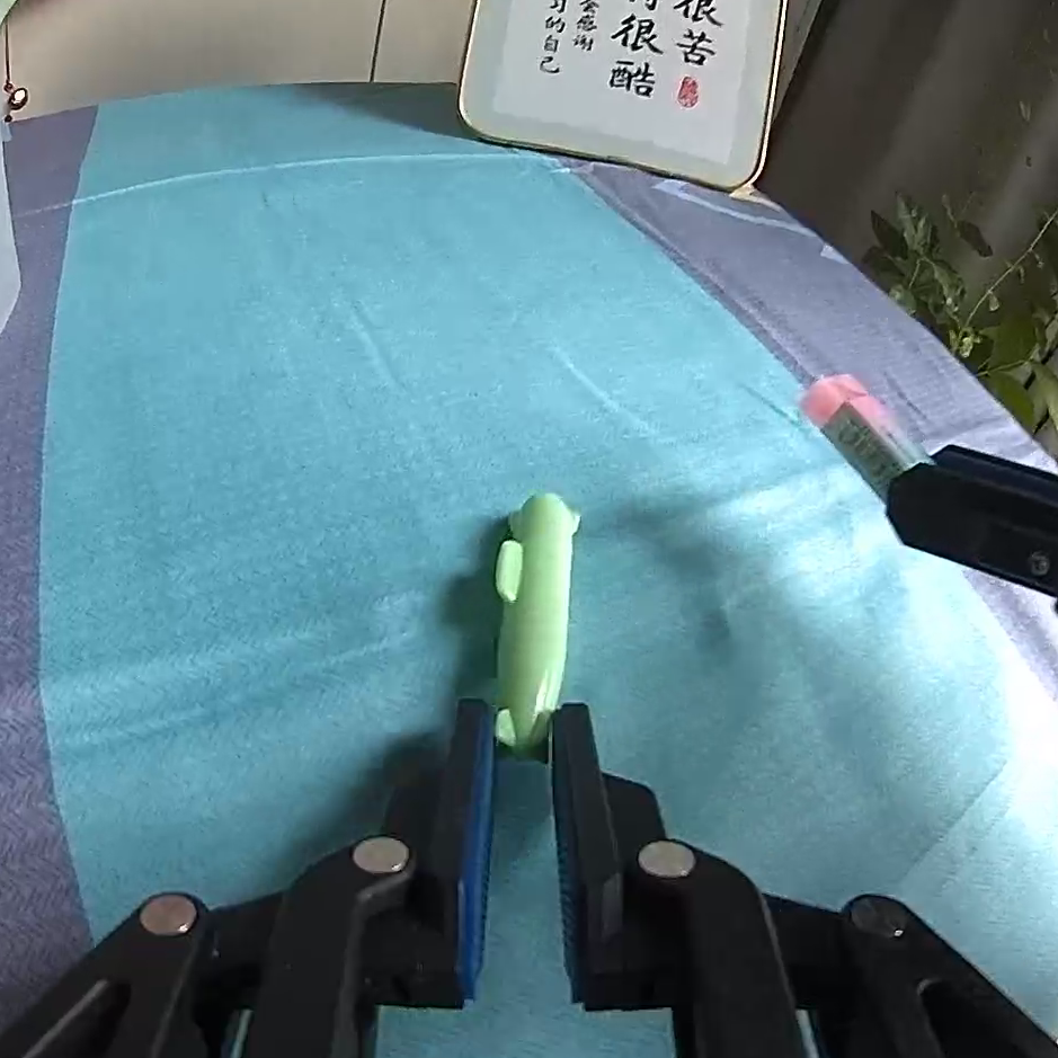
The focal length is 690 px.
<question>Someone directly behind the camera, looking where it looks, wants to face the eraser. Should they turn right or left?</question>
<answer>Right</answer>
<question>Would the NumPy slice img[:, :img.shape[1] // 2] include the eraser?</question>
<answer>No</answer>
